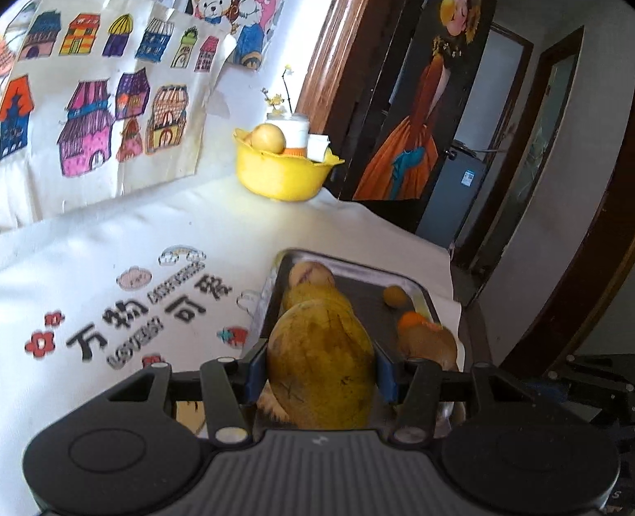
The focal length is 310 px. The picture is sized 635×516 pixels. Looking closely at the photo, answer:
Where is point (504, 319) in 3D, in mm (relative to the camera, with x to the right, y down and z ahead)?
(878, 279, 1216)

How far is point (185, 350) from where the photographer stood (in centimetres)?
22.2

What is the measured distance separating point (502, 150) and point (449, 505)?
2.560m

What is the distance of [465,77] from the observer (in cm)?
111.7

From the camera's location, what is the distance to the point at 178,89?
14.20 inches

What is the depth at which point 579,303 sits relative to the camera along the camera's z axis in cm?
62.6

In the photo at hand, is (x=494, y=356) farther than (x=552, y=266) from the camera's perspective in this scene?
Yes

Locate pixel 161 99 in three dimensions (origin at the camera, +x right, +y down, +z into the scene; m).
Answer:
(-0.214, -0.222, 0.341)

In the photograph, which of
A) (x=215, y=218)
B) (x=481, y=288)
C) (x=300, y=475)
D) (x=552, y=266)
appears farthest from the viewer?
(x=481, y=288)

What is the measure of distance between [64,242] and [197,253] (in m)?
0.174

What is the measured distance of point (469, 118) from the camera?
2.001m

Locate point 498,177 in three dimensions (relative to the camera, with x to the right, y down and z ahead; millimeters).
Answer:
(1405, -644, 2029)

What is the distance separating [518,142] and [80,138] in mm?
2530

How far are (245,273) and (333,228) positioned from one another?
0.223 meters

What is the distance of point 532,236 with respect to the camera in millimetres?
1231

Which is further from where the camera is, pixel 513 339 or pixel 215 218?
pixel 513 339

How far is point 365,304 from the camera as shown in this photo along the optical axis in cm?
35.3

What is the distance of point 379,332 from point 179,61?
0.441 m

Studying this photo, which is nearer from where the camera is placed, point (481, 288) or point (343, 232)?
point (343, 232)

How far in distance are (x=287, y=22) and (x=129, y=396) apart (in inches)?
27.44

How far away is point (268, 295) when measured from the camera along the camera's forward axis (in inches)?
11.81

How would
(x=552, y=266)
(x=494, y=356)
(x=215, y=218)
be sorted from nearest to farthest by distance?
(x=215, y=218) → (x=552, y=266) → (x=494, y=356)

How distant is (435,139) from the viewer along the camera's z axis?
47.73 inches
